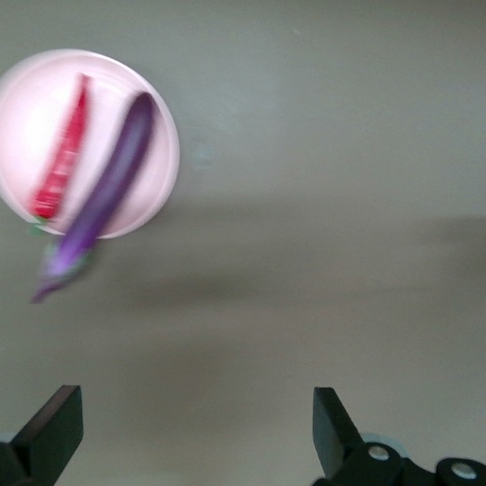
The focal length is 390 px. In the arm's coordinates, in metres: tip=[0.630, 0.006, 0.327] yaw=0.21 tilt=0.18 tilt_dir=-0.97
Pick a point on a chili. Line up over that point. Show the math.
Chili: pixel (64, 153)
Where the gripper would land: (196, 232)
Gap right in the picture: about -0.138 m
Gap up in the picture: about 0.098 m
Picture right, in the arm's axes = (cos(yaw), sin(yaw)) = (cos(0.21), sin(0.21)) = (0.978, 0.208)
Picture up, in the arm's axes = (-sin(yaw), cos(yaw)) = (-0.208, 0.978)
Move = gap right * picture right + gap up * picture up = -0.138 * (0.978, 0.208) + 0.098 * (-0.208, 0.978) = (-0.155, 0.067) m
Target = tip + move = (0.630, 0.006) + (-0.155, 0.067) = (0.475, 0.073) m
Length of the move = sqrt((-0.155)^2 + 0.067^2) = 0.169 m
Already lined up (within 0.02 m)? 0.169 >= 0.02, so no
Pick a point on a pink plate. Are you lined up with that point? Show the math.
Pink plate: pixel (18, 111)
Where the gripper would land: (196, 232)
Gap right in the picture: about -0.186 m
Gap up in the picture: about 0.142 m
Picture right, in the arm's axes = (cos(yaw), sin(yaw)) = (cos(0.21), sin(0.21)) = (0.978, 0.208)
Picture up, in the arm's axes = (-sin(yaw), cos(yaw)) = (-0.208, 0.978)
Move = gap right * picture right + gap up * picture up = -0.186 * (0.978, 0.208) + 0.142 * (-0.208, 0.978) = (-0.211, 0.100) m
Target = tip + move = (0.630, 0.006) + (-0.211, 0.100) = (0.419, 0.106) m
Length of the move = sqrt((-0.211)^2 + 0.100^2) = 0.233 m
Lined up (within 0.02 m)? 0.233 >= 0.02, so no
